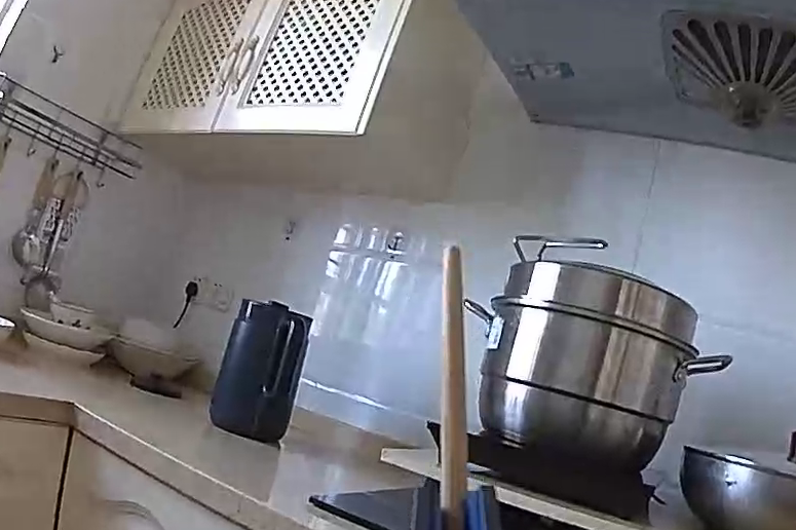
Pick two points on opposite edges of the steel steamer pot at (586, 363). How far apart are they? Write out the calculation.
Actual span ≈ 28.5 cm
Edges: (497, 296), (667, 428)
Span in the image = √((667 − 497)² + (428 − 296)²) = 215 px
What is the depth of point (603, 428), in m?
0.758
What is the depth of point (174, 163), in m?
1.487
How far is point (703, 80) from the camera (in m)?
0.905
